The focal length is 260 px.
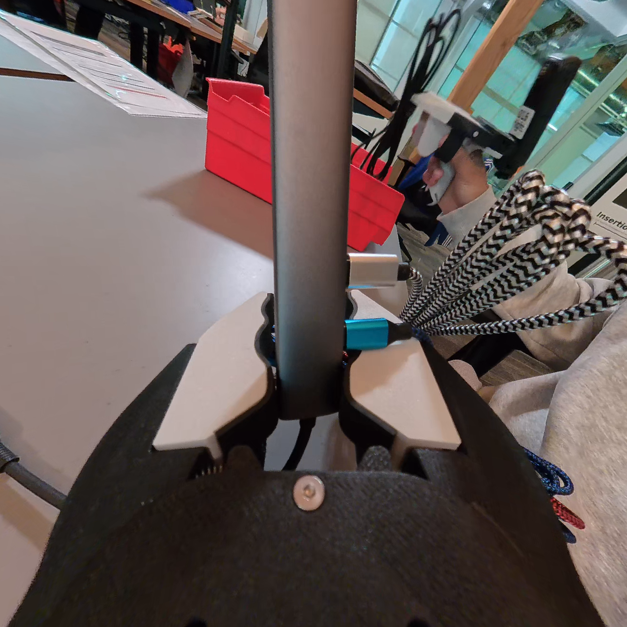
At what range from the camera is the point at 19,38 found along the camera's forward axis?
404 millimetres

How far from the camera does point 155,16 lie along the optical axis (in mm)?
1970

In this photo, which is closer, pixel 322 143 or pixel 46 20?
pixel 322 143

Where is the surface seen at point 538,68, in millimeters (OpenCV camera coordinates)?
(3617, -3943, 4238)

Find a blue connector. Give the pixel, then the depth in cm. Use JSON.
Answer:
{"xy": [366, 333], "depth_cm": 8.7}

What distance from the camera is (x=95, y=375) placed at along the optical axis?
14.7 cm

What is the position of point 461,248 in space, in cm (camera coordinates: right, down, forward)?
(6.0, -2.7, 10.7)

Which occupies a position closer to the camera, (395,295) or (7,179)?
(7,179)

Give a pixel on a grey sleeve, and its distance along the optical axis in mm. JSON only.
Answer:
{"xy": [577, 425], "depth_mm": 223}

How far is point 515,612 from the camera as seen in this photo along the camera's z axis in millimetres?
37

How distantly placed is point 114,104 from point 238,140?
0.744 ft

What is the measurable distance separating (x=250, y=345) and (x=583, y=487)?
278 millimetres

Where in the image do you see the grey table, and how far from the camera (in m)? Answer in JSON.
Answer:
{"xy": [102, 238], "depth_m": 0.215}

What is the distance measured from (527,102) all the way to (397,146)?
0.161 metres

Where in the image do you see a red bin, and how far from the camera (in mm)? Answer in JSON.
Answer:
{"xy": [244, 146], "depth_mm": 348}

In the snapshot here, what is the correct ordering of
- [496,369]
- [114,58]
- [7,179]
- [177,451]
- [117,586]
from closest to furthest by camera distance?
[117,586] → [177,451] → [7,179] → [114,58] → [496,369]

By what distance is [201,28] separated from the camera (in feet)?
7.824

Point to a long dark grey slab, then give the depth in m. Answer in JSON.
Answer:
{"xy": [311, 169], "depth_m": 0.069}

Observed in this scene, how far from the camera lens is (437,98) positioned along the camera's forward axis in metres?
0.323

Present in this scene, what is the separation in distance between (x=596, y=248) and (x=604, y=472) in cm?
23.1

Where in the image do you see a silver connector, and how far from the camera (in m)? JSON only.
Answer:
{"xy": [372, 270], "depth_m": 0.094}

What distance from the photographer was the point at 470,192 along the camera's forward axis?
385 millimetres

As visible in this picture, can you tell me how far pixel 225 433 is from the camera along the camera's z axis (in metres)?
0.064
